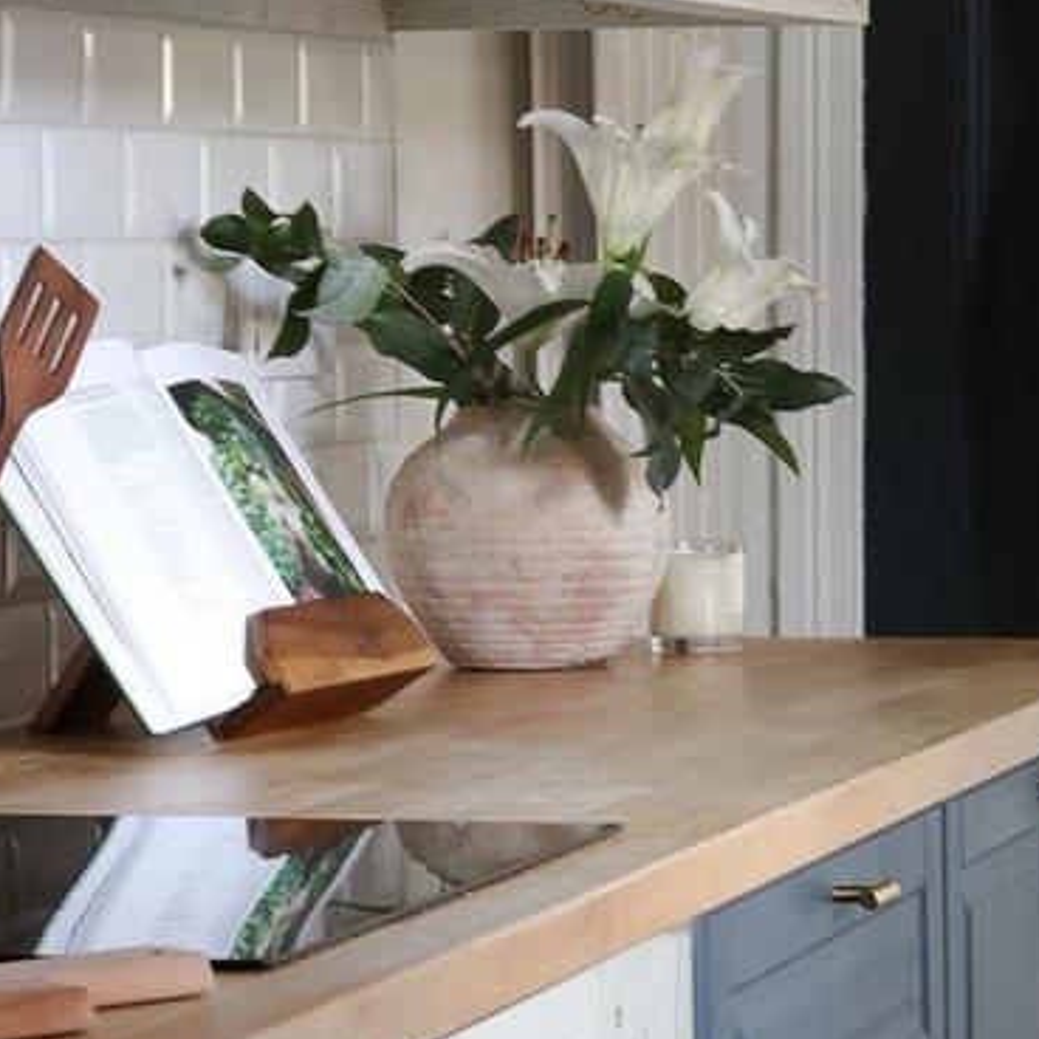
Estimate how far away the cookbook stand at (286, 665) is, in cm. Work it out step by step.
Edge pixels: (30, 725), (437, 655)
Actual span: about 28.1 cm
Apparent span = sqrt((437 - 30)^2 + (725 - 655)^2) = 413 px
Focal length: about 3630 px
Depth = focal length * actual span / apparent span = 3630 * 28.1 / 413 = 247.0 cm
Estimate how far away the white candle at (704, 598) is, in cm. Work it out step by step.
Edge pixels: (700, 543), (700, 655)
Actual span: about 9.5 cm
Apparent span = 655 - 543 = 112 px
Depth = focal length * actual span / apparent span = 3630 * 9.5 / 112 = 307.9 cm
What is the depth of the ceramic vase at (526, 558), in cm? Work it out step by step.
Edge pixels: (382, 542), (670, 542)
Actual span: about 22.5 cm
Apparent span = 670 - 382 = 288 px
Depth = focal length * actual span / apparent span = 3630 * 22.5 / 288 = 283.6 cm
